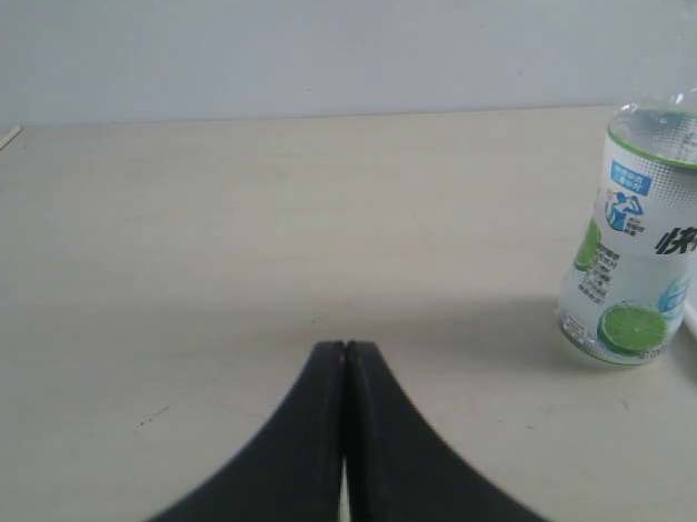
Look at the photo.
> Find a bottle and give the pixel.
636,251
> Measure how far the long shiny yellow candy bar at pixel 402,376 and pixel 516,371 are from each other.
I can't answer that: there isn't a long shiny yellow candy bar in the photo.
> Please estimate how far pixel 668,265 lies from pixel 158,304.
13.0 inches.
